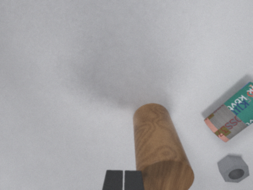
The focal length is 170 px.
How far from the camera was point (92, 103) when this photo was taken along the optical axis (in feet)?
0.531

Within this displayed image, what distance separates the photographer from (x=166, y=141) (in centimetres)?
11.5

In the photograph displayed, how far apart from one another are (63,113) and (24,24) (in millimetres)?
81

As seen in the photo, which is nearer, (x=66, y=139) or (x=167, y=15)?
(x=167, y=15)

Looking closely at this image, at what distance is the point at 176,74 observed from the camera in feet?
0.492

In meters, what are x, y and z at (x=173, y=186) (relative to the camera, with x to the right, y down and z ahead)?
(0.030, 0.059, 0.111)

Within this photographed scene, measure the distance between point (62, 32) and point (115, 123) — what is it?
9.3 cm

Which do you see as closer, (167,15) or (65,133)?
(167,15)

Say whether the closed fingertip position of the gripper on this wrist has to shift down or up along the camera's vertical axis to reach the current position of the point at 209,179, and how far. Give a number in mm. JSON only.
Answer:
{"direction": "down", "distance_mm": 50}

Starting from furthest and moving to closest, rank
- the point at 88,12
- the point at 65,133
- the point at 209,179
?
the point at 209,179, the point at 65,133, the point at 88,12

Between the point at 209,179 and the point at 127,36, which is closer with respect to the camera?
the point at 127,36

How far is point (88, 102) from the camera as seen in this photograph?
0.161m

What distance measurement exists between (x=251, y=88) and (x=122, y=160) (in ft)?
0.462

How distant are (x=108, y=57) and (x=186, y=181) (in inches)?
4.15

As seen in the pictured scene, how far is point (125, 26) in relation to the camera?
0.133 m

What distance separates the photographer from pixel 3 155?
0.190 metres

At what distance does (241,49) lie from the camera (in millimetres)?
141

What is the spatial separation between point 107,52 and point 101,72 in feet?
0.059

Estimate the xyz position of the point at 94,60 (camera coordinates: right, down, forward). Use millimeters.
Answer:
(-26, -28, 144)

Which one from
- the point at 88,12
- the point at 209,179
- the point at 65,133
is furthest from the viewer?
the point at 209,179

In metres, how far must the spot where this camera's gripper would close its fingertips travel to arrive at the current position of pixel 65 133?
0.098

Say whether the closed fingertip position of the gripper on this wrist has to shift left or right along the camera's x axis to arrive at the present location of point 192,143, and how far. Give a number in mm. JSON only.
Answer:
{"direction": "right", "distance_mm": 71}

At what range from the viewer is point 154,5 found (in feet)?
0.416

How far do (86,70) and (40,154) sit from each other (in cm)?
11.1

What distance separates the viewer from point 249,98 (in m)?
0.138

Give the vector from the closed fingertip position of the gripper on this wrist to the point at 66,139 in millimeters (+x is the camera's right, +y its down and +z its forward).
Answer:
(-60, -5, 80)

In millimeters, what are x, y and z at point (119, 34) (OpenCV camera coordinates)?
(-6, -47, 135)
